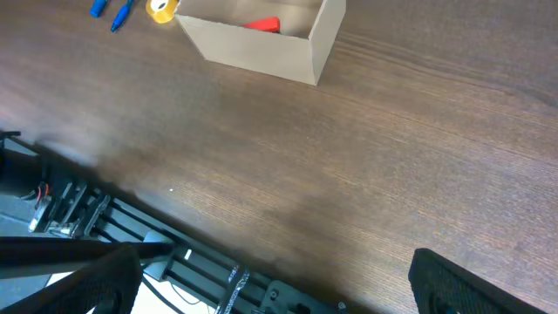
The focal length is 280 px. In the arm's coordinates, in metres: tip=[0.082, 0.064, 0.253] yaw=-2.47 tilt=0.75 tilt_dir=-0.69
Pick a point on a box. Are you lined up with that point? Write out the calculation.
Box: at (288, 55)
Where the gripper would land if lowered straight down: (319, 247)
Gap right in the image ≈ -0.027 m
Gap up in the image ≈ 0.237 m
Image right, in the arm's axes = (cos(yaw), sin(yaw)) = (cos(-2.47), sin(-2.47)) = (-0.783, -0.622)
Image up, in the arm's axes = (-sin(yaw), cos(yaw)) = (0.622, -0.783)
Move = gap right × image right + gap up × image up = -0.027 × (-0.783, -0.622) + 0.237 × (0.622, -0.783) = (0.169, -0.169) m
Target = tip + move = (0.082, 0.064) + (0.169, -0.169) = (0.251, -0.105) m
Length of the move = √(0.169² + (-0.169)²) = 0.239 m
Lined up (within 0.02 m)? 0.239 ≥ 0.02, so no
